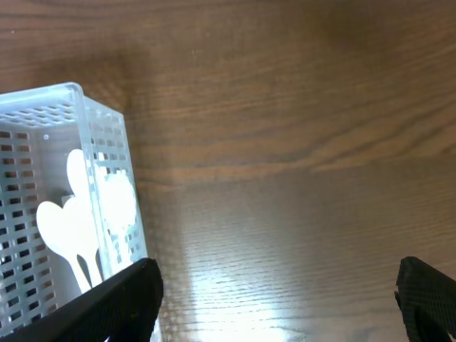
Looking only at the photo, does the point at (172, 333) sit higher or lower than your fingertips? The point at (172, 333) is lower in the photo.
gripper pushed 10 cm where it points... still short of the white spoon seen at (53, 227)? yes
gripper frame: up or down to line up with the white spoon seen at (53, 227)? You'd move down.
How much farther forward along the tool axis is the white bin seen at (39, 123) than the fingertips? Around 0.237 m forward.
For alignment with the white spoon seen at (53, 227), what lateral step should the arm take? 0.236 m to the left, roughly.
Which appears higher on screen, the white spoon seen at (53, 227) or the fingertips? In the 2D image, the white spoon seen at (53, 227) appears higher than the fingertips.
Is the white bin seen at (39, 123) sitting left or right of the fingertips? I'm going with left.
